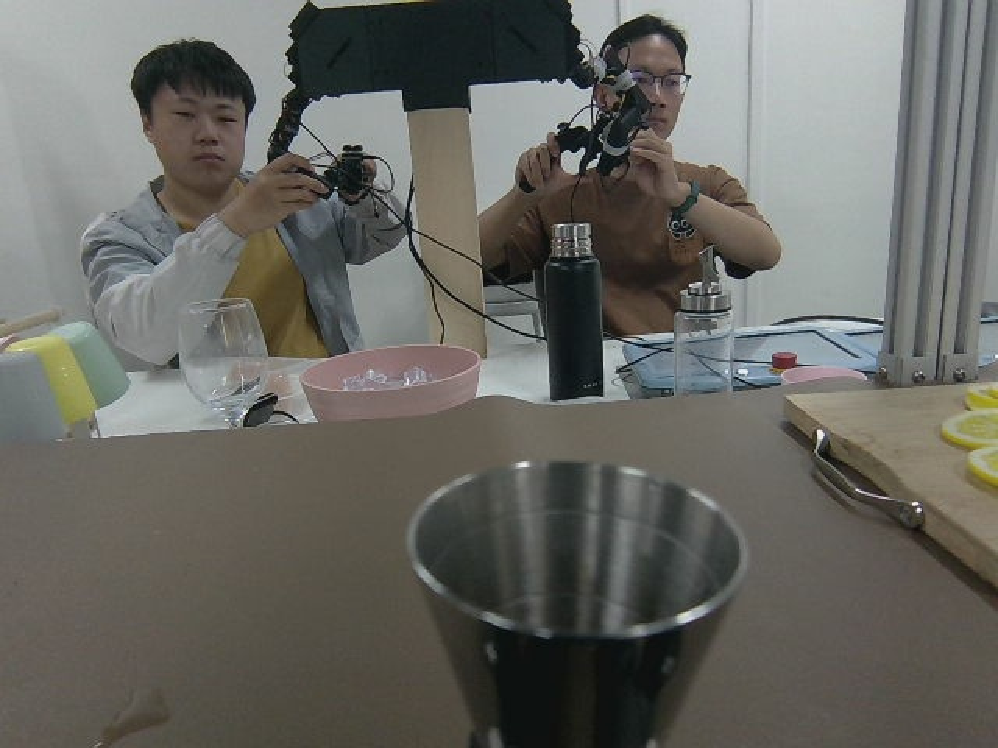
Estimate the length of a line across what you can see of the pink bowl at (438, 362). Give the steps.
Physical size ≈ 18.0 cm
Edge pixels: (303, 389), (479, 374)
Size in the image = √((479 - 303)² + (389 - 374)²) = 177 px
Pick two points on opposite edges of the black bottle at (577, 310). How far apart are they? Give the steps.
Physical size ≈ 6.8 cm
Edge pixels: (546, 312), (600, 310)
Size in the image = √((600 - 546)² + (312 - 310)²) = 54 px
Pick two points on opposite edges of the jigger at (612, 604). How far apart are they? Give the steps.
Physical size ≈ 6.7 cm
Edge pixels: (429, 604), (725, 604)
Size in the image = 725 - 429 = 296 px
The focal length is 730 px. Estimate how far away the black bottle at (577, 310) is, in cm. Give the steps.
Depth = focal length · physical size / size in the image = 730 · 6.8 / 54 = 91.9 cm
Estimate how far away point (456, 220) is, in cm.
114.0
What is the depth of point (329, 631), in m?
0.314
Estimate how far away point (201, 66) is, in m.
1.199
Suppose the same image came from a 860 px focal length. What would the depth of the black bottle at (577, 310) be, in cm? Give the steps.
Depth = focal length · physical size / size in the image = 860 · 6.8 / 54 = 108.3 cm
